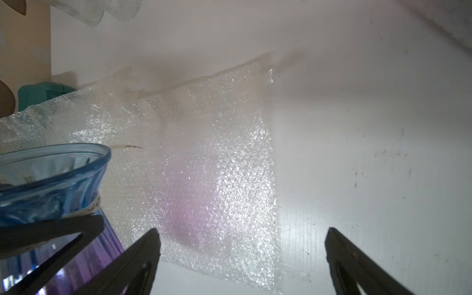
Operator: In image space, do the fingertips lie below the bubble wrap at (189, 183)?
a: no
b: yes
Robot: b
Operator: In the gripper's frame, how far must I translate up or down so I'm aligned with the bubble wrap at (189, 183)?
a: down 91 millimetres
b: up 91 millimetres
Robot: a
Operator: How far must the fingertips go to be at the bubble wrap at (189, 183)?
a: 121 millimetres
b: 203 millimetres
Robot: b
